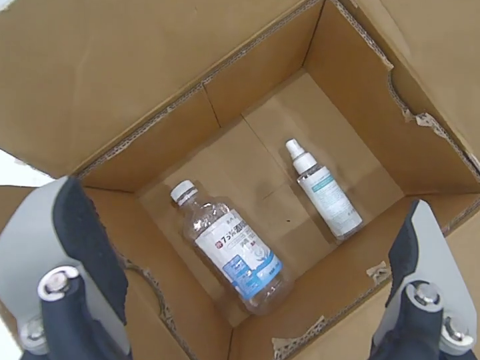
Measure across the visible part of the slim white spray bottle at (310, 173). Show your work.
True size ≈ 14.0 cm
Endpoints: (288, 140), (352, 233)
Size in pixels = √((352 − 288)² + (233 − 140)²) = 113 px
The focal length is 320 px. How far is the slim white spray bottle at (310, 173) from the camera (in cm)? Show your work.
Distance from the camera = focal length × true size / size in pixels = 320 × 14.0 / 113 = 39.6 cm
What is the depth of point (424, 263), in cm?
9.5
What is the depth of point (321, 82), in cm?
42.0
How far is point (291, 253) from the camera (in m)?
0.42
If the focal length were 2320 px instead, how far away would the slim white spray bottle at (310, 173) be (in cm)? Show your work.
Distance from the camera = focal length × true size / size in pixels = 2320 × 14.0 / 113 = 287.4 cm
